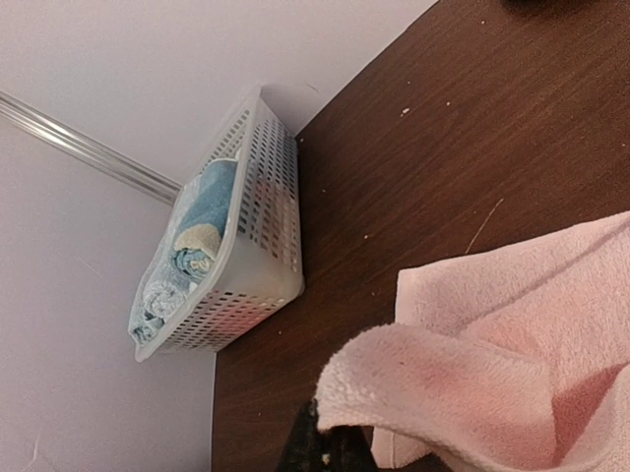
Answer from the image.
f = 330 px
**From where this photo was taken, how far away is the spot at <455, 53> (millimetres)? Don't use digits.**
two hundred eighty-eight millimetres

**distance the spot at <240, 334> and the spot at <234, 62>
Answer in millimetres. Don't use digits.**
three hundred seventy-five millimetres

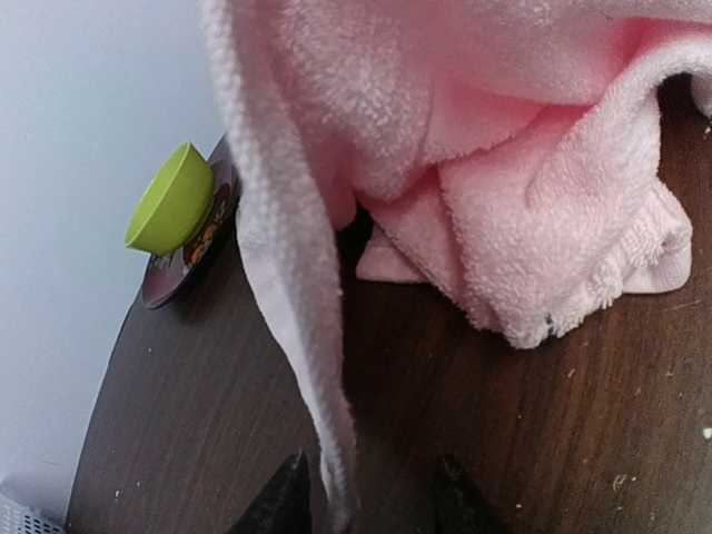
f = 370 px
**From where this photo was taken, how far away is the spot at <487, 286> (millimetres)? Don't use digits.**
ninety-seven millimetres

**distance the spot at <229, 254> and the spot at <487, 286>
Answer in millimetres. Don't use digits.**
two hundred twenty millimetres

